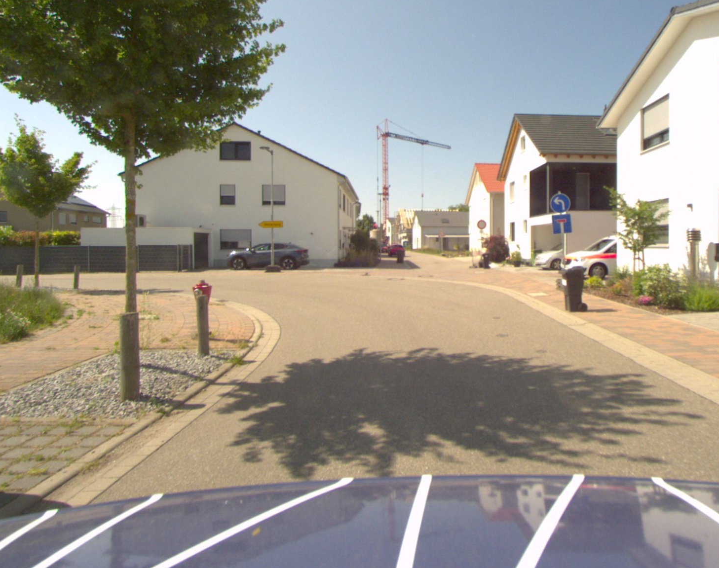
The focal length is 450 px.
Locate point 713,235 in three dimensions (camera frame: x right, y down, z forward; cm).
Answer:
(865, -114, 974)

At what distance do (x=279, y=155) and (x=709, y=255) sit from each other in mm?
24975

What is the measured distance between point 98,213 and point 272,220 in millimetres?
53370

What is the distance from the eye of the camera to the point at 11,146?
16807 mm

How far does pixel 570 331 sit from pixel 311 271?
62.5ft

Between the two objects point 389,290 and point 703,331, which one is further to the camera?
point 389,290

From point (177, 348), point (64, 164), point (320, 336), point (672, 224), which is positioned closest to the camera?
point (177, 348)

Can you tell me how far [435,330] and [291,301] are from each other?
670 centimetres

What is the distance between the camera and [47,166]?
17514mm

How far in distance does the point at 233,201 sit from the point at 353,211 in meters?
14.7

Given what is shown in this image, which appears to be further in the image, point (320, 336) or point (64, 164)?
point (64, 164)

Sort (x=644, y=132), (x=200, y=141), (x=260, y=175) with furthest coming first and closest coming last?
(x=260, y=175) → (x=644, y=132) → (x=200, y=141)

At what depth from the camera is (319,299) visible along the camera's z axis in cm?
1446

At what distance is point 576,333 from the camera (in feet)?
25.5

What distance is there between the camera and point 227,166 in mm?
29690

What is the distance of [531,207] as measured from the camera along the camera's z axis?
26.3 meters

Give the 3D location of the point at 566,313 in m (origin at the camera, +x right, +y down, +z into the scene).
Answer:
(4.50, 0.64, 9.22)

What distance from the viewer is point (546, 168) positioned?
24451 mm

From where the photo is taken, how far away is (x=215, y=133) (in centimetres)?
626

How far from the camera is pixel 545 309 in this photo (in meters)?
10.4

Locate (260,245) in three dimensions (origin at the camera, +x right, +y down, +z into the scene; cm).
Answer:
(-608, -253, 3009)

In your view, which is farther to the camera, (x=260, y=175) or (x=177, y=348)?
(x=260, y=175)

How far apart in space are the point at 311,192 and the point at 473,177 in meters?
20.4
